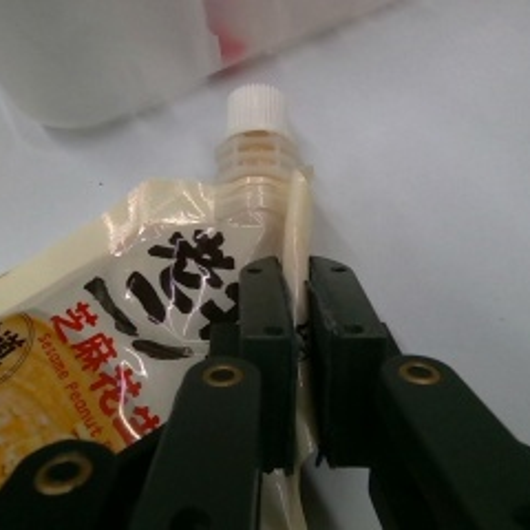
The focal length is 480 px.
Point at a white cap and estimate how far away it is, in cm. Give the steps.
Location: (257, 107)
Opposite edges: (226, 110), (283, 110)
Size in pixels = 283 - 226 = 57 px
Real size ≈ 1.4 cm
Depth = focal length · real size / size in pixels = 480 · 1.4 / 57 = 11.8 cm
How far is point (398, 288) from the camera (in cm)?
11.6
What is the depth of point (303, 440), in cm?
8.0
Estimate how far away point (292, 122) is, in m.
0.148
